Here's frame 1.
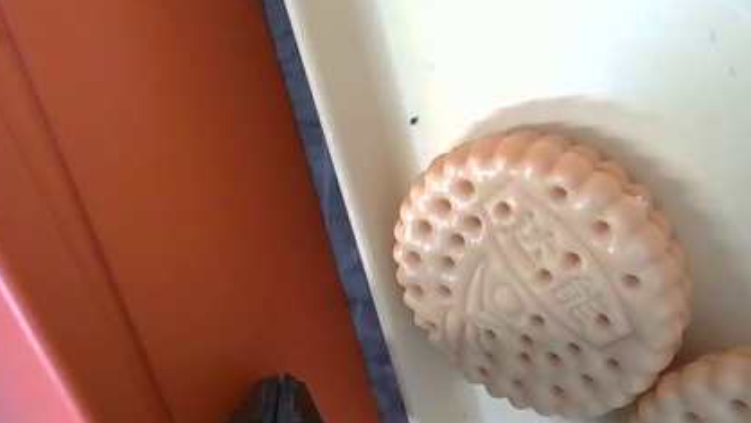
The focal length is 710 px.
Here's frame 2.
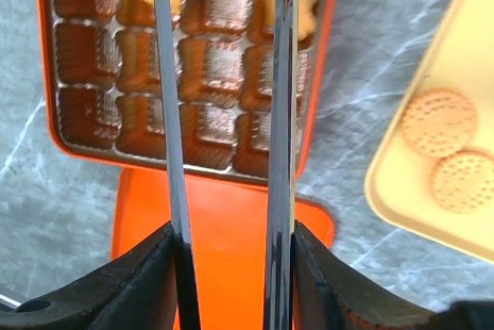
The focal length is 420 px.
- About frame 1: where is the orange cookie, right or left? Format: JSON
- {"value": "right"}
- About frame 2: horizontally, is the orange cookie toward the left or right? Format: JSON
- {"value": "right"}
